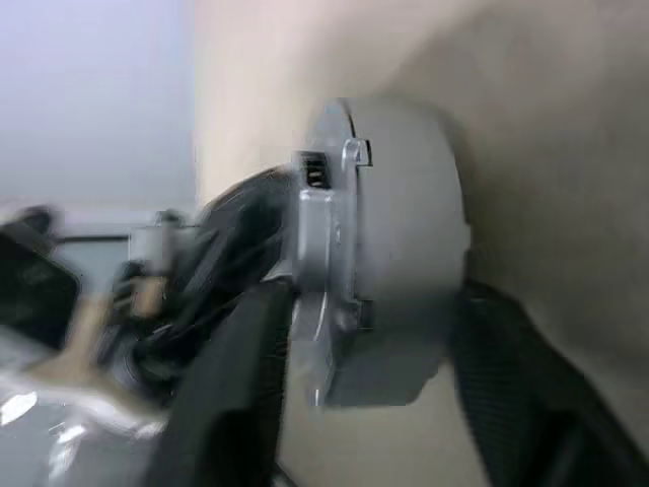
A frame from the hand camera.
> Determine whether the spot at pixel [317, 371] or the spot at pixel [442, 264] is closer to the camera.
the spot at pixel [442, 264]
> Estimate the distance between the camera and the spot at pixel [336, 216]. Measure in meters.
0.09 meters
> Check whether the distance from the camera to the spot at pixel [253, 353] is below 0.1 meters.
yes
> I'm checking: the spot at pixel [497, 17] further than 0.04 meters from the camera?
yes
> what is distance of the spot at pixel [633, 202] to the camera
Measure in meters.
0.08 meters
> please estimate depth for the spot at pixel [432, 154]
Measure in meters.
0.09 meters
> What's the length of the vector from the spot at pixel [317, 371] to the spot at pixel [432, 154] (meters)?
0.06 meters
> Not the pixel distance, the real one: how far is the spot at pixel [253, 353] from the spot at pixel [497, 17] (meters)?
0.10 meters
